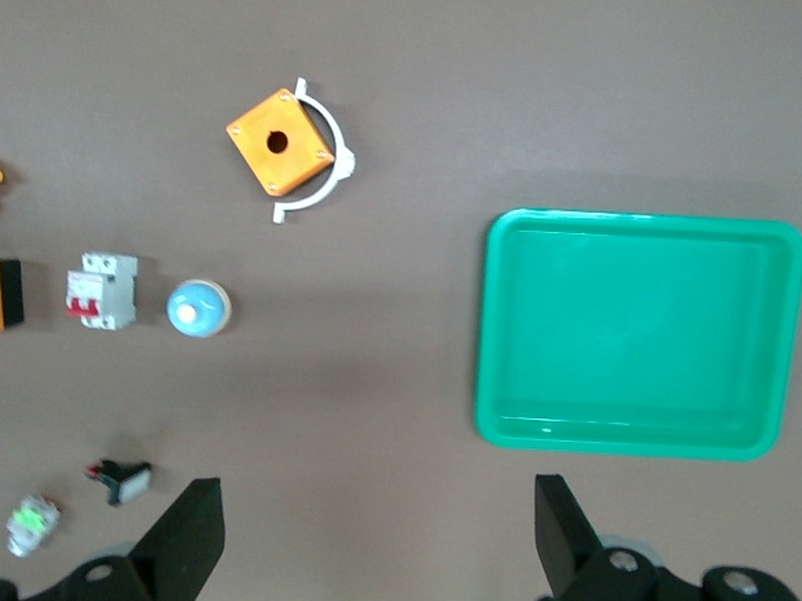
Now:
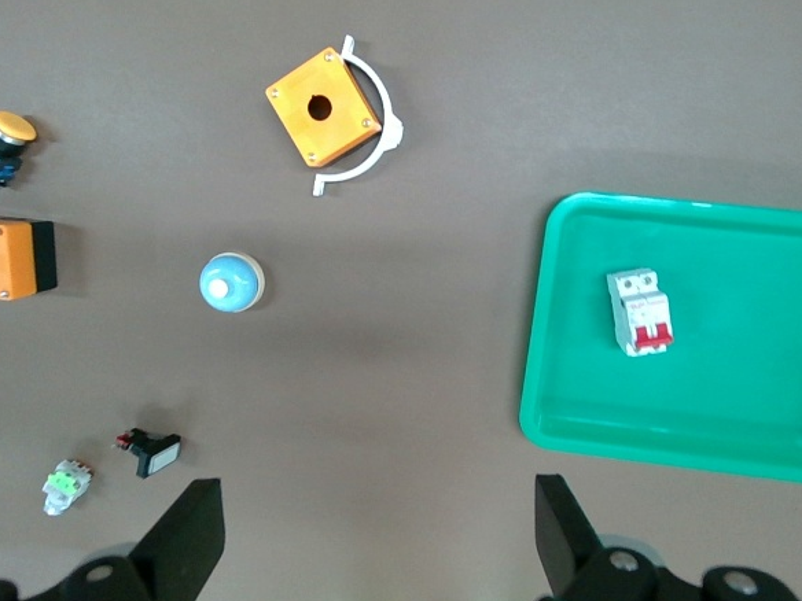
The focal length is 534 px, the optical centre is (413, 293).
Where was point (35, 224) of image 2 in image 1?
[2, 262]
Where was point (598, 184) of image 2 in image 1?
[531, 201]
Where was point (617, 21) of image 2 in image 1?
[537, 60]
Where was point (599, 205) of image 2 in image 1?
[534, 219]
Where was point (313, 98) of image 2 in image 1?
[271, 133]
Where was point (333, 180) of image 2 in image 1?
[292, 208]
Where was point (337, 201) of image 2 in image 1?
[296, 227]
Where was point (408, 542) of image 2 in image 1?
[379, 551]
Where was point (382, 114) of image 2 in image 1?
[334, 146]
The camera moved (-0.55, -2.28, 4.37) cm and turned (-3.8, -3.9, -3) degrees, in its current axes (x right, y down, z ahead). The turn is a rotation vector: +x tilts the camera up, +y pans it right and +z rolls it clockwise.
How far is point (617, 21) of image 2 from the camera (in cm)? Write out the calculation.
Match in image 1: (537, 60)
Lens distortion: small
With the camera's turn undone = (537, 60) rotated by (3.8, 3.9, 3) degrees = (594, 20)
Parallax in x = 594 - 617 = -23 px
Pixels from centre = 594 - 413 = 181 px
Depth = (focal length * move right - pixels from centre * move ahead) / parallax = (534 * (-0.55) - 181 * 4.37) / (-23) = (-293.7 - 790.97) / (-23) = -1084.67 / (-23) = 47.2 cm
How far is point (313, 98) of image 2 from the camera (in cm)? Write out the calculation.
Match in image 1: (271, 133)
Lens distortion: small
With the camera's turn undone = (271, 133) rotated by (3.8, 3.9, 3) degrees = (316, 90)
Parallax in y = 90 - 98 = -8 px, too small to triangulate
Depth: about 46.4 cm
